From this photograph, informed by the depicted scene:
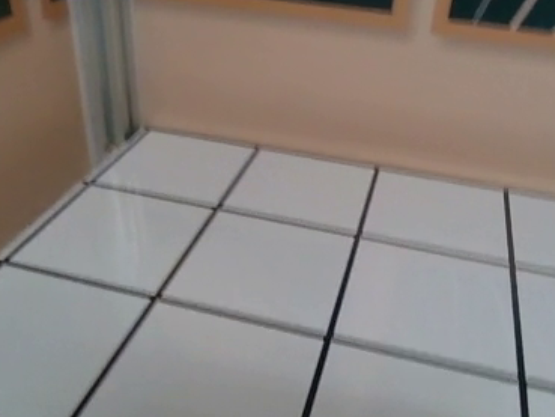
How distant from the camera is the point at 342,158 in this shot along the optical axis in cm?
49.1

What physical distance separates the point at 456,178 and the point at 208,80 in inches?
8.88

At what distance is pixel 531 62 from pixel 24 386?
397 millimetres

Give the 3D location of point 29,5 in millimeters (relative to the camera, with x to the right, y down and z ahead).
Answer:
(-177, -145, 428)

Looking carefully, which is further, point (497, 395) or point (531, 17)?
point (531, 17)

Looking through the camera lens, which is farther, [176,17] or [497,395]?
[176,17]

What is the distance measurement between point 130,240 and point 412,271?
18.0 centimetres

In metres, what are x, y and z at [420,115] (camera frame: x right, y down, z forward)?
(0.116, -0.075, 0.483)

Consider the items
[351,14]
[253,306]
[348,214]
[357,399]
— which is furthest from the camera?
[351,14]

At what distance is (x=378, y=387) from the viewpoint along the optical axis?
287 mm

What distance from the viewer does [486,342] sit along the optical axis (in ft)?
1.04

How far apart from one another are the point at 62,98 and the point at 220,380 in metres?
0.29

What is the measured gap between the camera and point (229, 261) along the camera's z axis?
368 mm

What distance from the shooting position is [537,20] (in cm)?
42.5

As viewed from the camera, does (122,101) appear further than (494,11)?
Yes

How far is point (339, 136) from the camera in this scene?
0.51 m

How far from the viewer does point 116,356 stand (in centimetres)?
29.8

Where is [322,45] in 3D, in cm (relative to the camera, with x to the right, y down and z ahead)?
(3.6, -13.0, 47.8)

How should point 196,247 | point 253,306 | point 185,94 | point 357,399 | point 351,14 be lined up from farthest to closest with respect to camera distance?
point 185,94 > point 351,14 > point 196,247 > point 253,306 > point 357,399

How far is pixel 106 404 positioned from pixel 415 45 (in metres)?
0.34

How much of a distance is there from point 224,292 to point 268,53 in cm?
23.3

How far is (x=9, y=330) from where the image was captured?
1.014 ft

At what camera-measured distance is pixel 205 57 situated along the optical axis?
51.1 cm
